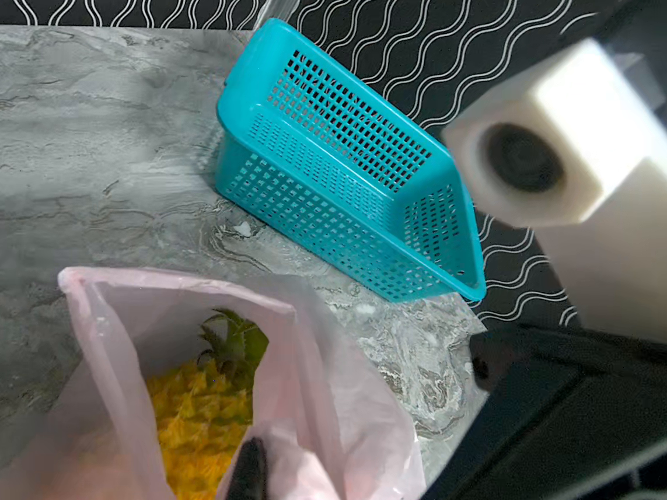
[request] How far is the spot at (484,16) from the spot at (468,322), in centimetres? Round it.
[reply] 40 centimetres
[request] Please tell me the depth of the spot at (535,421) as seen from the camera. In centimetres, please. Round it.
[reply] 12 centimetres
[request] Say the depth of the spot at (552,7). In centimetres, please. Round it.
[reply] 53 centimetres
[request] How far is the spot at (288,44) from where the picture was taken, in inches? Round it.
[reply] 20 inches
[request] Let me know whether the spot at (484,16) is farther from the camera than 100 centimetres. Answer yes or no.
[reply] no
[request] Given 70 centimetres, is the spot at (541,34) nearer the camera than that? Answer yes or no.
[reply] yes
